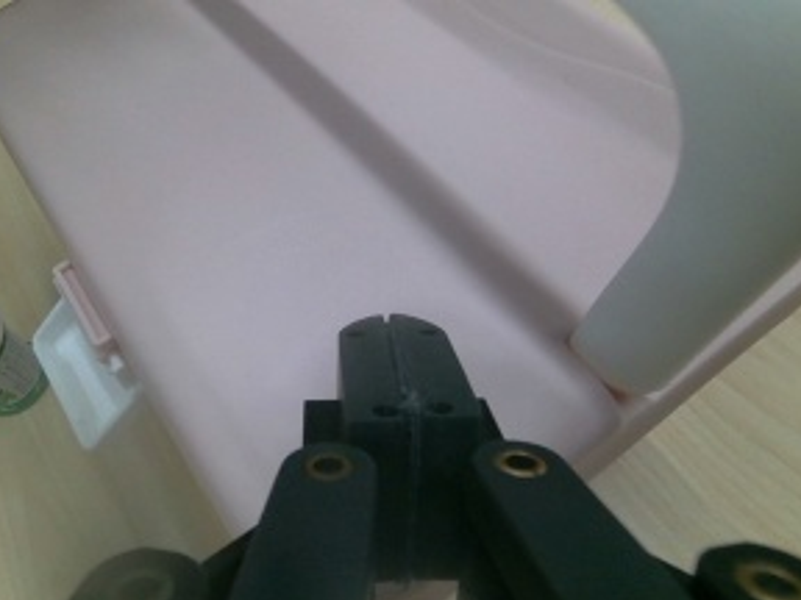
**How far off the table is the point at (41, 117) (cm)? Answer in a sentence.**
Relative to the table, the height of the point at (41, 117) is 15.2 centimetres.

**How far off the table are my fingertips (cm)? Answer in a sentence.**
To bring its tips level with the table, the hand must descend 15.7 centimetres.

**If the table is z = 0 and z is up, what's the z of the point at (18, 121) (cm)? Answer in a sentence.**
The point at (18, 121) is 15.2 centimetres above the table.

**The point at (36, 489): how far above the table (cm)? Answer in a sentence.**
Relative to the table, the height of the point at (36, 489) is 0.0 centimetres.

